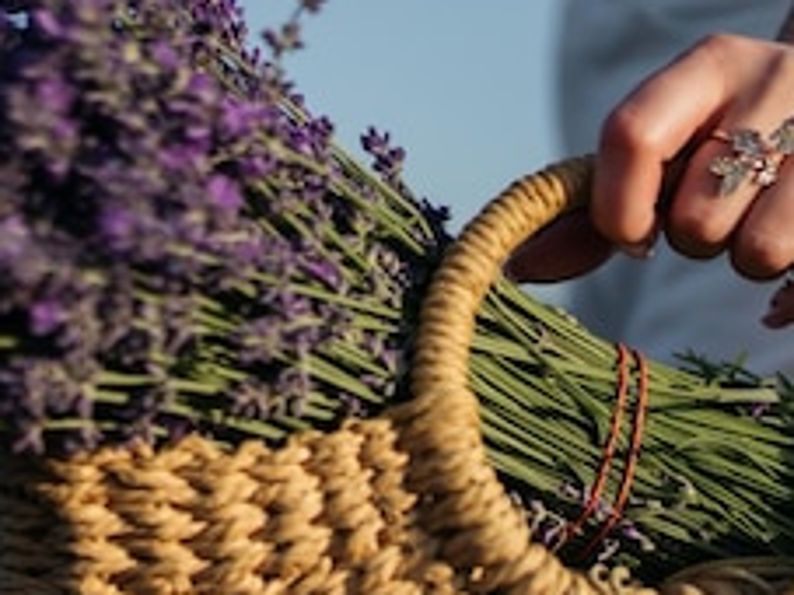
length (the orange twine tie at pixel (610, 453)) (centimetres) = 5
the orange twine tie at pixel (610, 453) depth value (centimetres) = 67
